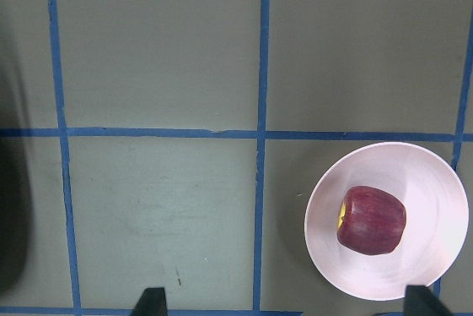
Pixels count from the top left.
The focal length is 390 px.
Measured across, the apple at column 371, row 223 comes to 74 millimeters.
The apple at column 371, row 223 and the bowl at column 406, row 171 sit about 103 millimeters from each other.
